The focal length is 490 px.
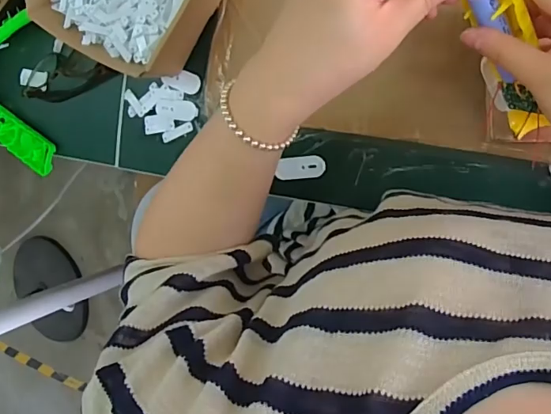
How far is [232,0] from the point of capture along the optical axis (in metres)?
0.448

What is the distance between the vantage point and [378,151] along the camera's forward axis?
430 millimetres

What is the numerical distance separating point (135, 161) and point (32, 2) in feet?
0.734

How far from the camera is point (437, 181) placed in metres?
0.417

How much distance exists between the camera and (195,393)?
0.218 metres

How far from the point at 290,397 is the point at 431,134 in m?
0.283

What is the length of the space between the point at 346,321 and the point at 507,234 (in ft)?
0.356

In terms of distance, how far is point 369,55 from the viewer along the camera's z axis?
0.246m

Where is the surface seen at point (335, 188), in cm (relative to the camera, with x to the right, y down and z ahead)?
(5.6, -1.7, 45.3)

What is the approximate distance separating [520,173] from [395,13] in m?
0.231

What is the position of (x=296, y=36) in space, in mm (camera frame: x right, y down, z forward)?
(8, -89, 246)

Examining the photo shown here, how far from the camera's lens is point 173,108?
0.487 meters

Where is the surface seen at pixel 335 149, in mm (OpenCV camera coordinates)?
(54, -53, 442)

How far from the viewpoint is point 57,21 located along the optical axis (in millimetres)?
474

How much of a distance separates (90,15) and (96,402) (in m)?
0.383

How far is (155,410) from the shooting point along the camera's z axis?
210 millimetres

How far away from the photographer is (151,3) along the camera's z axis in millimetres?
444
